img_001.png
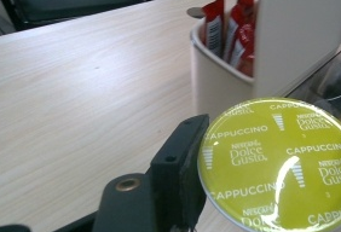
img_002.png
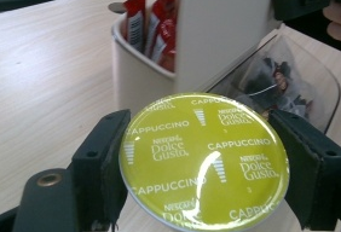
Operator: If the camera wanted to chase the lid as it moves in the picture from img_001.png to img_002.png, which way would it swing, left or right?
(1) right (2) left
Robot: (2) left
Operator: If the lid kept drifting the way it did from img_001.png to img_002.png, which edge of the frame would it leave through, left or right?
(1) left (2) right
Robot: (1) left
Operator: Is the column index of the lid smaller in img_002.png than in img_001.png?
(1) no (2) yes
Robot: (2) yes
